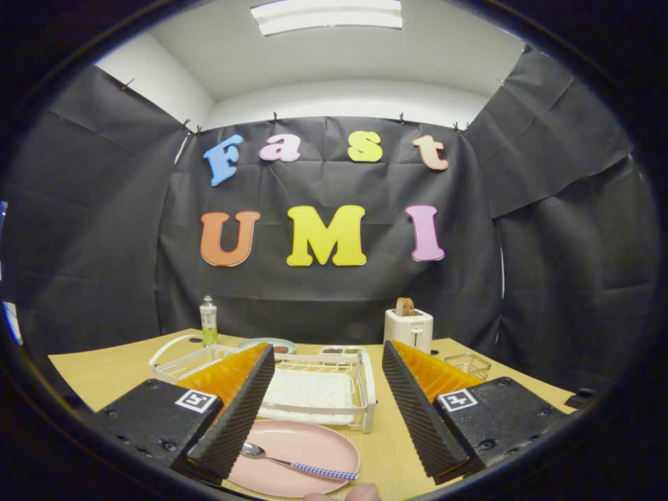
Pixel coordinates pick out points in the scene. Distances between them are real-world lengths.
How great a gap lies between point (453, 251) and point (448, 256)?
0.135 ft

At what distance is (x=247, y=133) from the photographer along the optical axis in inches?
43.75

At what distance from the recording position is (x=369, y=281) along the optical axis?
3.107 feet

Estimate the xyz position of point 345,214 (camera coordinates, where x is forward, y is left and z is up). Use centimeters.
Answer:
(101.9, -5.3, 18.9)

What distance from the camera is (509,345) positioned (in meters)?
0.754

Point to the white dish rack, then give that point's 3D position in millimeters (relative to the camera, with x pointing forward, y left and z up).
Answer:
(324, 393), at (370, 18, -336)

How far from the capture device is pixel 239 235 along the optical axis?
985 millimetres

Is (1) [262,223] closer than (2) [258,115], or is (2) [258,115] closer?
(1) [262,223]

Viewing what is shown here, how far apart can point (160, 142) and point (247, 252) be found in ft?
2.988

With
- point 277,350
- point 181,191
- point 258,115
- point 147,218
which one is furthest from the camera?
point 258,115

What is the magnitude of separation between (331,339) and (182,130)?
161.1cm

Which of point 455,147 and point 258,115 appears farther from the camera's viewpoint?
point 258,115

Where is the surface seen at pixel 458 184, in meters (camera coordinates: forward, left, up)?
(1.030, -0.677, 0.418)

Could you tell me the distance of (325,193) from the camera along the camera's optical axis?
1.045 meters

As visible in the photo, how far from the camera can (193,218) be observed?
99.0cm

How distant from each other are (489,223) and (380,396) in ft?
3.487

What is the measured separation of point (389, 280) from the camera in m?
0.947

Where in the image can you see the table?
(394,446)

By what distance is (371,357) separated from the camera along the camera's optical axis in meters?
0.646
